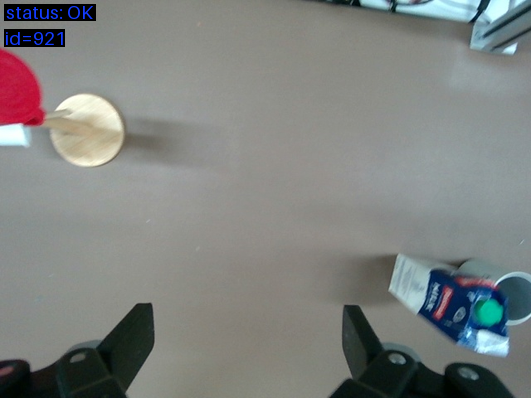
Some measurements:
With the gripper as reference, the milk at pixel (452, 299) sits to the right.
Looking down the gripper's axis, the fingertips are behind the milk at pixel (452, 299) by 26.0 cm.
